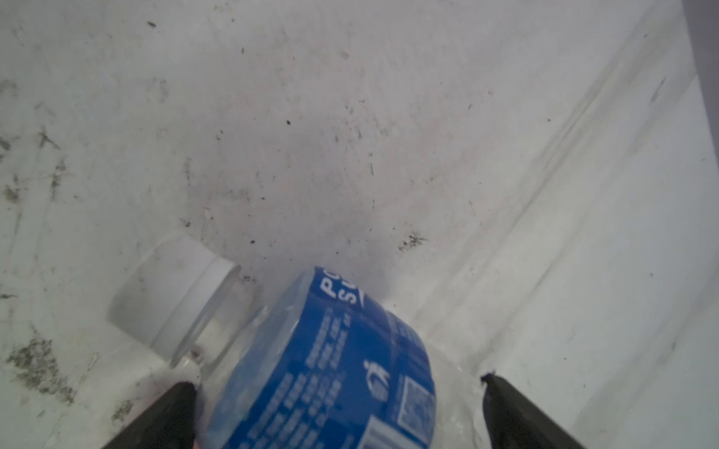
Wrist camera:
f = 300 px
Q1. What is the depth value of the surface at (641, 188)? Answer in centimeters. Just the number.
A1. 18.0

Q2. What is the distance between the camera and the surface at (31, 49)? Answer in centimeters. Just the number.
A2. 9.8

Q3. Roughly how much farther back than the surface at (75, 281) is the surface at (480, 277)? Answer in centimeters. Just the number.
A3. 4.9

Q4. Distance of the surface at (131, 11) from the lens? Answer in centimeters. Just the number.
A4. 10.5

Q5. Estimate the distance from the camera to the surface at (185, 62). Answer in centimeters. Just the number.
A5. 11.2

